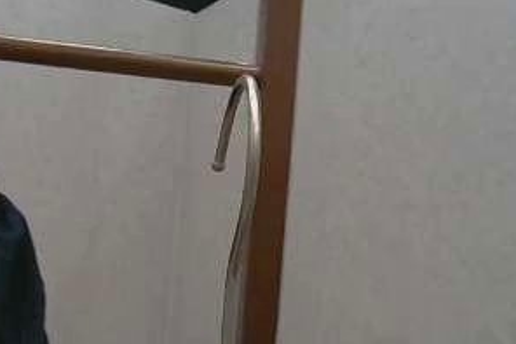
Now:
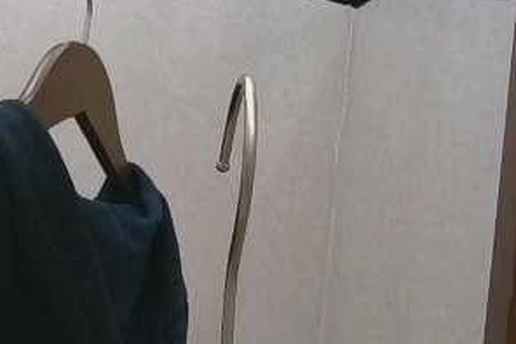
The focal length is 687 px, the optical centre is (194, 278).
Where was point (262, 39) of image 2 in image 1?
[111, 39]
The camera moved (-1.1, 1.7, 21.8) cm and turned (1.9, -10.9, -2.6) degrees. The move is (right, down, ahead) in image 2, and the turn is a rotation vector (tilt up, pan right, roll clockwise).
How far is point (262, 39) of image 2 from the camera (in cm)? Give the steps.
In image 1: (111, 39)
Lens distortion: small
Corrected for the turn = (111, 39) rotated by (-1.9, 10.9, 2.6) degrees = (253, 65)
Shift in y = 65 − 39 = 26 px
Pixels from centre = 65 − 278 = -213 px
Depth = (focal length × move down − pixels from centre × move ahead) ÷ shift = (687 × 1.7 − (-213) × 21.8) ÷ 26 = (1167.9 − (-4643.4)) ÷ 26 = 5811.3 ÷ 26 = 223.5 cm
